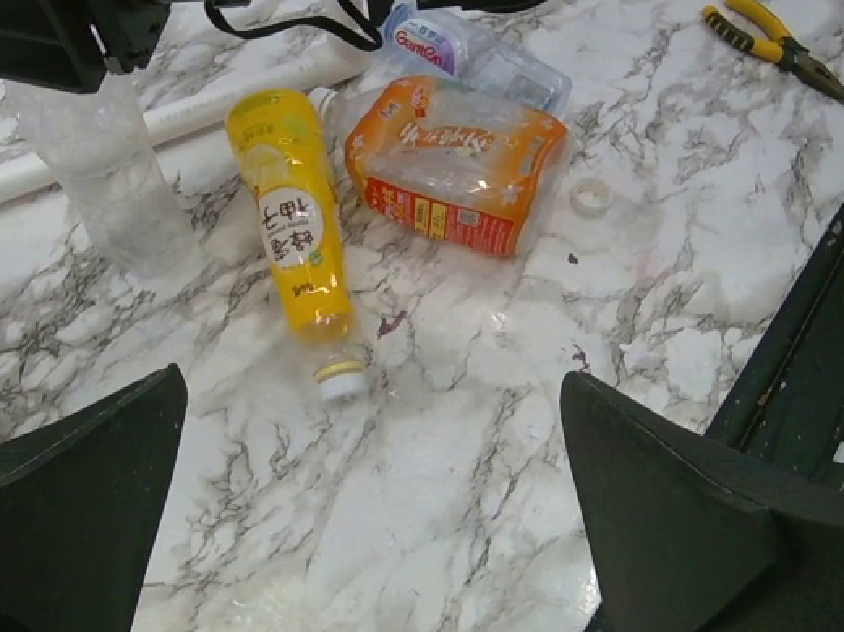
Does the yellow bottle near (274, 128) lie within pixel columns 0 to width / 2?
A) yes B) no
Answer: A
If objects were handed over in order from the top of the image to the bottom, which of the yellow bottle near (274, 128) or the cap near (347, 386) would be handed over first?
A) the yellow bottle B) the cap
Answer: A
